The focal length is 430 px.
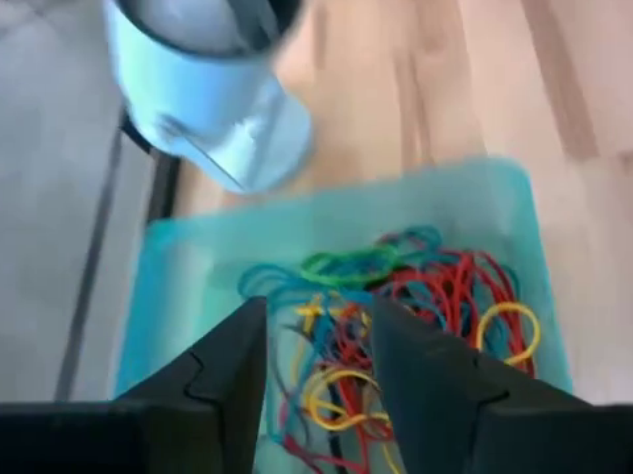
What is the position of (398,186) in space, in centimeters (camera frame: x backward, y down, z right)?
(-24.9, -2.9, 4.7)

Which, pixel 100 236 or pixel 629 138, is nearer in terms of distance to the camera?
pixel 629 138

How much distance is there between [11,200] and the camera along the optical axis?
203.8cm

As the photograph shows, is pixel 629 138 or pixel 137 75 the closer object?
pixel 137 75

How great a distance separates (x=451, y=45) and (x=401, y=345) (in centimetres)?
33.5

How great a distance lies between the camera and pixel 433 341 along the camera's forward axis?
0.08 m

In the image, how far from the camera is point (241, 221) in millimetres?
291

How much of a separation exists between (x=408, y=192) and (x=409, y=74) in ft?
0.50

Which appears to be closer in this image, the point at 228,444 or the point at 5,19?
the point at 228,444

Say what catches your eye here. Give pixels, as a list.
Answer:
- rubber bands (435, 303)

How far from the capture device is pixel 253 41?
244 millimetres

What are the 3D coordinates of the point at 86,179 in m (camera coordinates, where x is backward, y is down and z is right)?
(-1.885, -0.265, -1.062)

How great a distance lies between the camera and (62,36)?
2527 mm

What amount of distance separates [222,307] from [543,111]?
272mm

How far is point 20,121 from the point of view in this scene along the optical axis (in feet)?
7.58

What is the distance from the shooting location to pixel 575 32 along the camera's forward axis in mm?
320

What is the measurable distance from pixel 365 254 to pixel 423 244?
0.04 m

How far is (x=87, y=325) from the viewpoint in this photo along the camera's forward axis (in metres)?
1.54
